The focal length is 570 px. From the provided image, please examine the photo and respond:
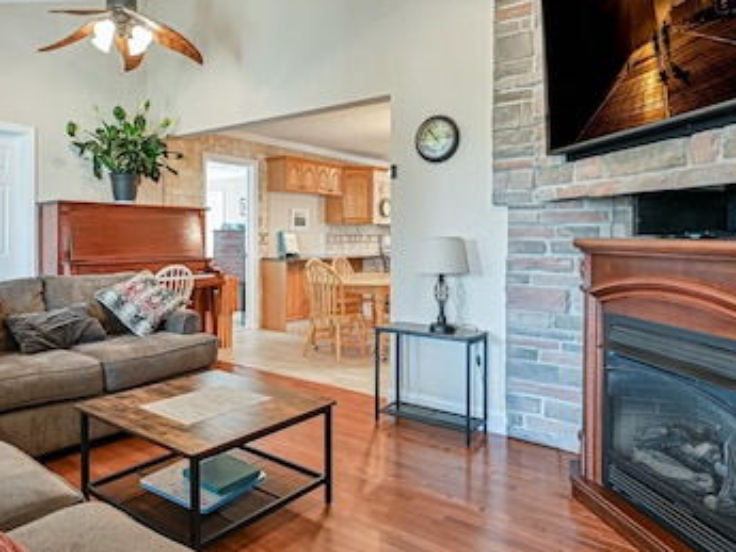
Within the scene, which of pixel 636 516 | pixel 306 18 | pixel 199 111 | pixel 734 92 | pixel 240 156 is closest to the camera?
pixel 734 92

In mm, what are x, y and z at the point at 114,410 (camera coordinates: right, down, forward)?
(-998, 519, 2115)

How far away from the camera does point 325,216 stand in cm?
781

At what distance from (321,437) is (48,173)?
3.35 meters

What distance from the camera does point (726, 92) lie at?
1.92m

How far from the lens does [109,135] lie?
4605 millimetres

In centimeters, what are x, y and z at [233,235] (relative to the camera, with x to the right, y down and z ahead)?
(-181, -55, 724)

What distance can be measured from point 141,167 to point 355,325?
241 centimetres

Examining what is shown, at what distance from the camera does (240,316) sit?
7189 millimetres

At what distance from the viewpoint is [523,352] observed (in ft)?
10.9

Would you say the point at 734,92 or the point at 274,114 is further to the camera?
the point at 274,114

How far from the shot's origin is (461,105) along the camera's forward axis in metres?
3.44

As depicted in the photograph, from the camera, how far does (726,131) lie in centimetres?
199

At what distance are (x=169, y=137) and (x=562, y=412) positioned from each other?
3.89m

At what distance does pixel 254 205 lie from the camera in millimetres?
6609

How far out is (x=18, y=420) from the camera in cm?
251

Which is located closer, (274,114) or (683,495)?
(683,495)

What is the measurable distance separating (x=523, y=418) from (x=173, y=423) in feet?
6.73

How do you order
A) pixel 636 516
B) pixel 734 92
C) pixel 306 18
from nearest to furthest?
pixel 734 92, pixel 636 516, pixel 306 18

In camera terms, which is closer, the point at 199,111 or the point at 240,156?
the point at 199,111

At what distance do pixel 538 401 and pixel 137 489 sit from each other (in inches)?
83.4

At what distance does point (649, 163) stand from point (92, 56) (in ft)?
15.0

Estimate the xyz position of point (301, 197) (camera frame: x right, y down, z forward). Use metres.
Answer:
(-0.93, -1.07, 7.39)
